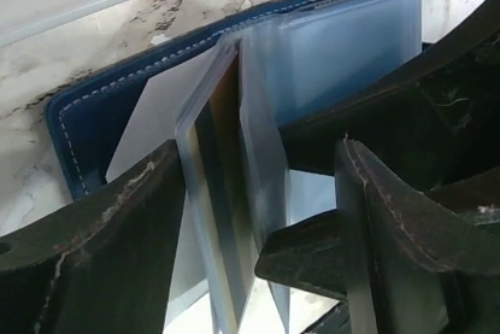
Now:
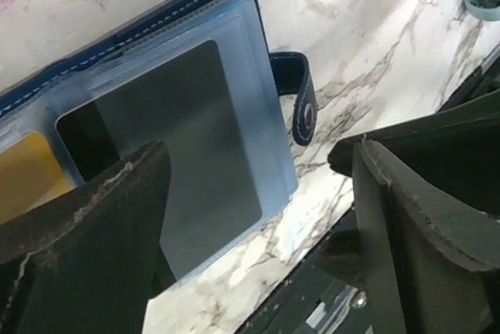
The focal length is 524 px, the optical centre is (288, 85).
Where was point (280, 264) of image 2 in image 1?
hidden
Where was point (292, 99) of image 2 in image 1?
hidden
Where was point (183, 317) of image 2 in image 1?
hidden
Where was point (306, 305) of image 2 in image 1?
hidden
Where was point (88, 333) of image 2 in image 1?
on the gripper
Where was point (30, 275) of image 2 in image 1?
on the gripper
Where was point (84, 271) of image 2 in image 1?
on the gripper
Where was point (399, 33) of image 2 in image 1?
hidden
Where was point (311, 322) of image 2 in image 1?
hidden
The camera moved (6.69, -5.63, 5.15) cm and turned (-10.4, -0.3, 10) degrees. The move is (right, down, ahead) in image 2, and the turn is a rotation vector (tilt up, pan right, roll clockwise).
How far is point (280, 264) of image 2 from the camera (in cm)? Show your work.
In image 1: hidden, so can't triangulate
Estimated depth: about 27.0 cm
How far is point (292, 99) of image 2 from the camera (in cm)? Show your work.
In image 1: hidden, so can't triangulate
Estimated depth: about 22.5 cm
